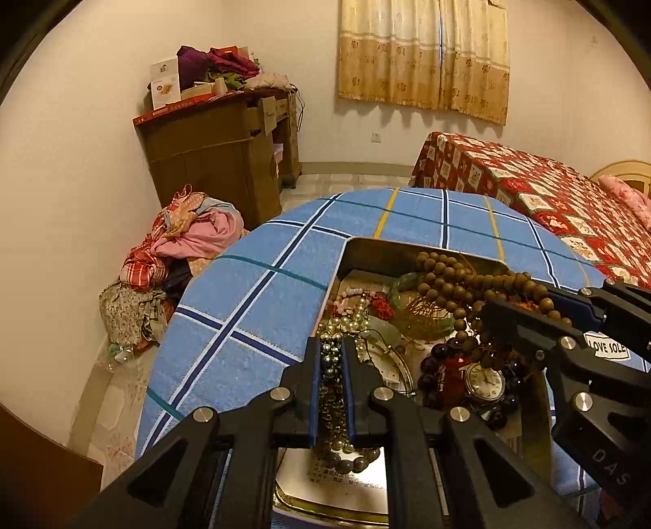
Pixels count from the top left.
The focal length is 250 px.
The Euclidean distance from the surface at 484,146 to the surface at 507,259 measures 98 cm.
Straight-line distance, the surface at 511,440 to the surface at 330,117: 219 cm.
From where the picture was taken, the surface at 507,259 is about 25 cm away.
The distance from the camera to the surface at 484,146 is 86 cm.
